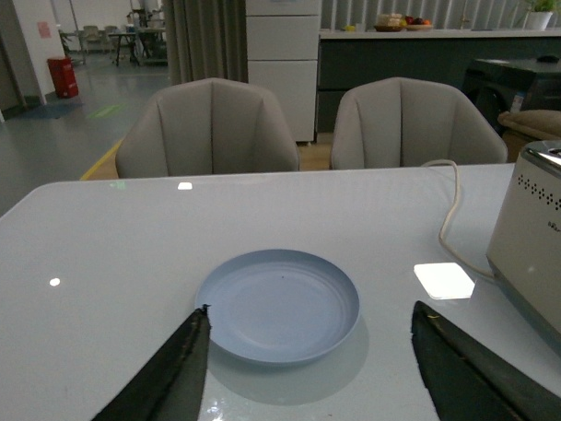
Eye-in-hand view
1. How far in front of the end effector tip, along its axis, is the toaster @ [525, 244]?
[A] 0.285 metres
[B] 0.532 metres
[C] 0.152 metres
A
2. What's the sideways correction so the jaws line up with the toaster @ [525, 244]?
[A] 0.298 metres to the right
[B] 0.298 metres to the left
A
3. How far from the tips of my gripper is the plate @ [283, 306]?
[A] 0.625 metres
[B] 0.368 metres
B
